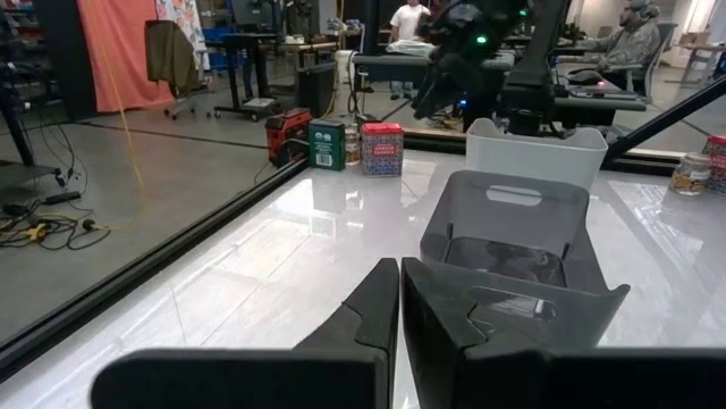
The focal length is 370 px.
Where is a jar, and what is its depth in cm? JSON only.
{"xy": [352, 132], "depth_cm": 64.6}
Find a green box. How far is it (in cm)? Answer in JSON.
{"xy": [326, 135], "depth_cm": 61.9}
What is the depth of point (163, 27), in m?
3.20
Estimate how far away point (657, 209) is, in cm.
49.9
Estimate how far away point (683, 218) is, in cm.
47.5
